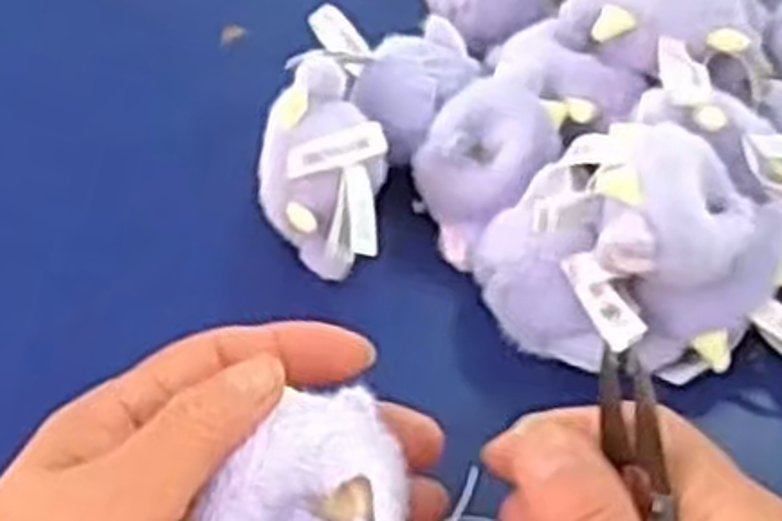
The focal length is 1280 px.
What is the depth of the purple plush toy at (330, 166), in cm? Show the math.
Edge pixels: (334, 58), (310, 272)
Physical size ≈ 8.0 cm
Apparent size = √((334 − 310)² + (272 − 58)²) = 215 px
Depth = focal length × physical size ÷ apparent size = 1280 × 8.0 ÷ 215 = 47.6 cm
